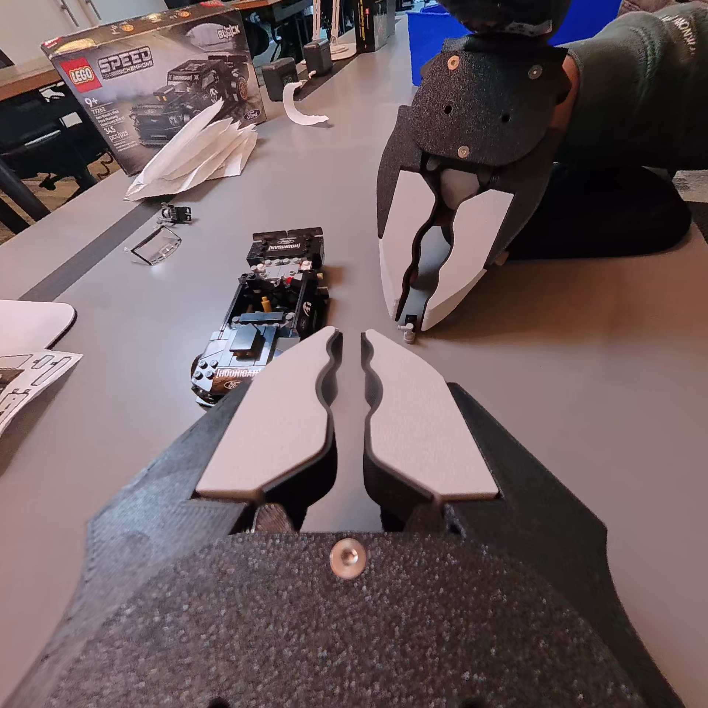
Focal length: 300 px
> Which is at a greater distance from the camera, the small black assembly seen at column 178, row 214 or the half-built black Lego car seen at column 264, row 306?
The small black assembly
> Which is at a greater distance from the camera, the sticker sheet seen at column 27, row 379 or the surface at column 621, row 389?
The sticker sheet seen at column 27, row 379
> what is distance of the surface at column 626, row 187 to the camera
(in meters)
Approx. 0.249 m
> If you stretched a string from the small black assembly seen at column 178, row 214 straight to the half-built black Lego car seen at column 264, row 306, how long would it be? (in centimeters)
Approx. 24.0 cm
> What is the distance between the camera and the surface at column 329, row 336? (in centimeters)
Approx. 11.8 cm
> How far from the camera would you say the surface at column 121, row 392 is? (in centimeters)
Approx. 22.0 cm
